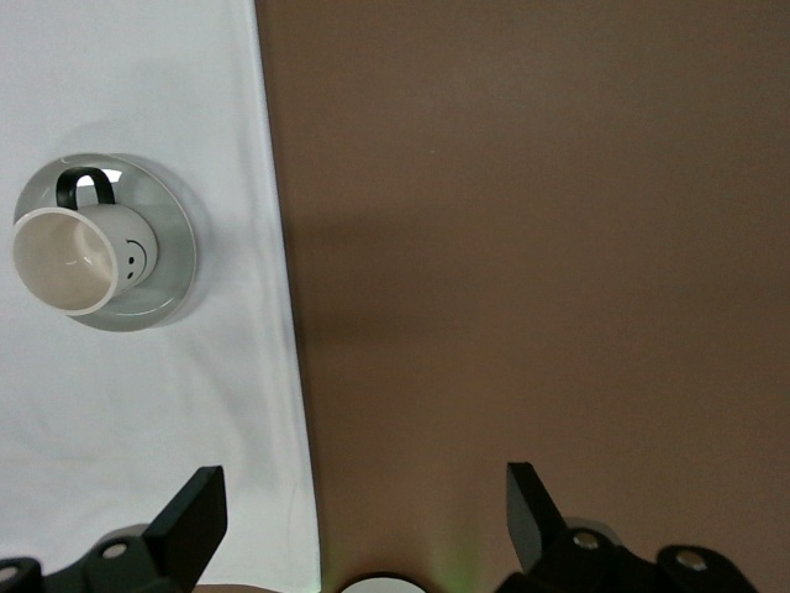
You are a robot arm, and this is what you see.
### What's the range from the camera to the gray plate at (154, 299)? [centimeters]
The z-distance from the camera to the gray plate at (154, 299) is 50.5 cm.

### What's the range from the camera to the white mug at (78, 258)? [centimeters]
The z-distance from the camera to the white mug at (78, 258) is 49.7 cm.

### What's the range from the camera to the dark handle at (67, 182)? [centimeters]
The z-distance from the camera to the dark handle at (67, 182) is 40.7 cm.

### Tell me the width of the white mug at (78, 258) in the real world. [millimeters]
The real-world width of the white mug at (78, 258) is close to 111 mm.

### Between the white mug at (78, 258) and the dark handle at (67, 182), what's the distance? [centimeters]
In the real scene, the white mug at (78, 258) and the dark handle at (67, 182) are separated by 11.9 cm, point to point.

